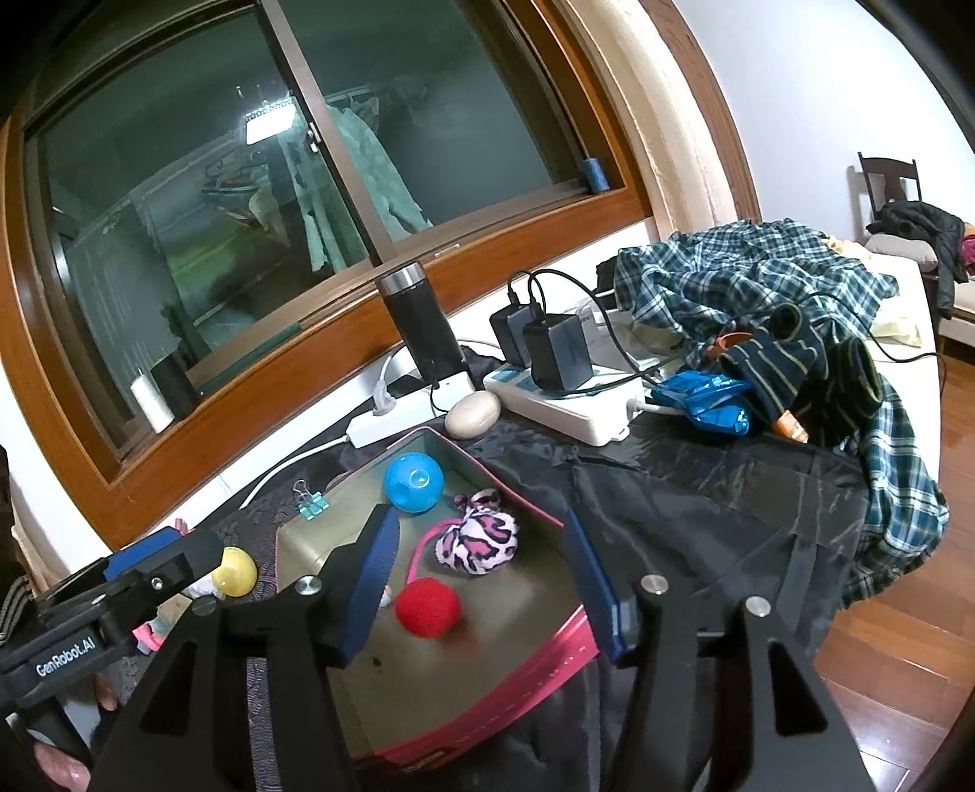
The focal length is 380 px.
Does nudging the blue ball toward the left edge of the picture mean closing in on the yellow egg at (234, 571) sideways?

yes

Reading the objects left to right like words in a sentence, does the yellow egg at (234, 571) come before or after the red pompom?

before

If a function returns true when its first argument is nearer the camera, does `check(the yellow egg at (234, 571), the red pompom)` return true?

no

